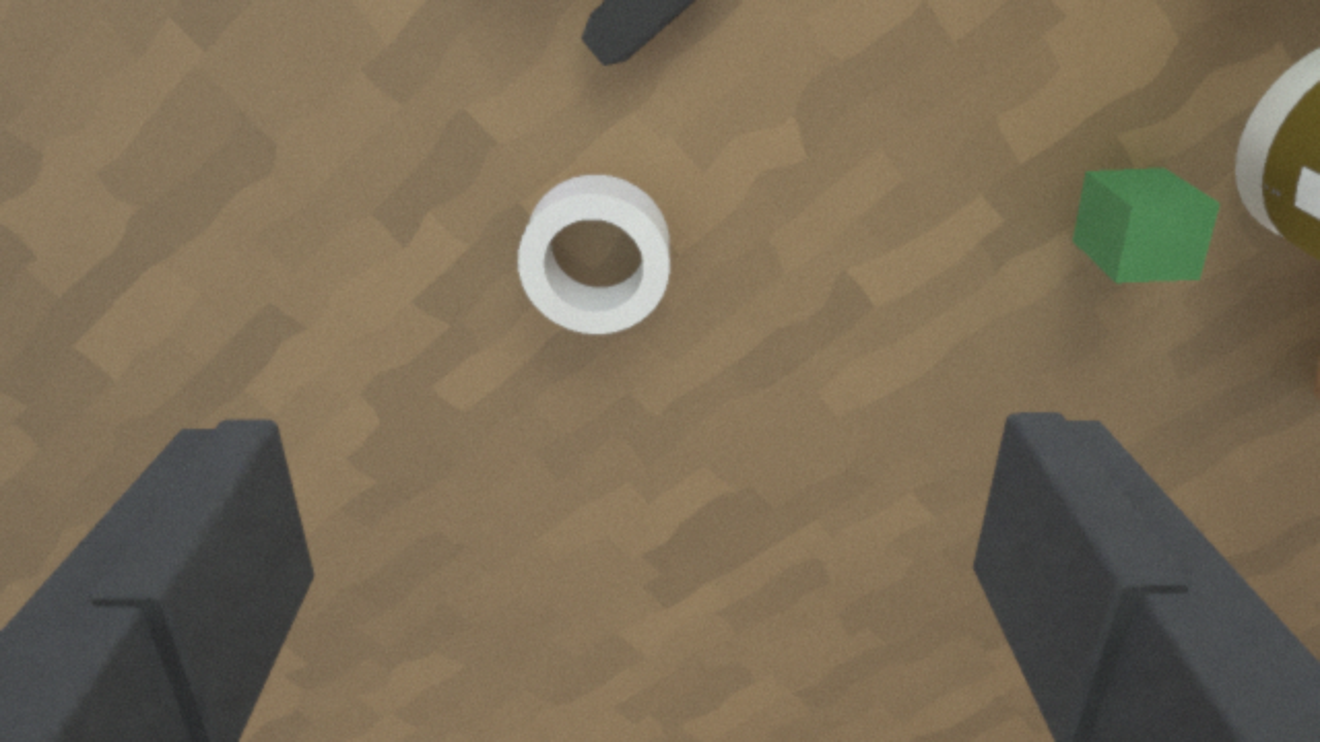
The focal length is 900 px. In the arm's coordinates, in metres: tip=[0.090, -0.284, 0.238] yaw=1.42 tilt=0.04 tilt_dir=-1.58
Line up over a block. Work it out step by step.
Block: pixel (1145, 225)
Spot straight below the gripper: (664, 114)
Gap right in the image ≈ 0.140 m
Gap up in the image ≈ -0.023 m
Image right, in the arm's axes = (cos(yaw), sin(yaw)) = (cos(1.42), sin(1.42)) = (0.150, 0.989)
Image up, in the arm's axes = (-sin(yaw), cos(yaw)) = (-0.989, 0.150)
Move = gap right × image right + gap up × image up = 0.140 × (0.150, 0.989) + (-0.023) × (-0.989, 0.150) = (0.044, 0.135) m
Goal = tip + move = (0.090, -0.284) + (0.044, 0.135) = (0.134, -0.149) m
Distance to move = √(0.044² + 0.135²) = 0.142 m
Lined up already (within 0.02 m)? 0.142 ≥ 0.02, so no
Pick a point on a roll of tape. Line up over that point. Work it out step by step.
Roll of tape: pixel (582, 297)
Spot straight below the gripper: (664, 114)
Gap right in the image ≈ -0.027 m
Gap up in the image ≈ -0.059 m
Image right, in the arm's axes = (cos(yaw), sin(yaw)) = (cos(1.42), sin(1.42)) = (0.150, 0.989)
Image up, in the arm's axes = (-sin(yaw), cos(yaw)) = (-0.989, 0.150)
Move = gap right × image right + gap up × image up = -0.027 × (0.150, 0.989) + (-0.059) × (-0.989, 0.150) = (0.054, -0.036) m
Goal = tip + move = (0.090, -0.284) + (0.054, -0.036) = (0.144, -0.320) m
Distance to move = √(0.054² + (-0.036)²) = 0.065 m
Lined up already (within 0.02 m)? 0.065 ≥ 0.02, so no
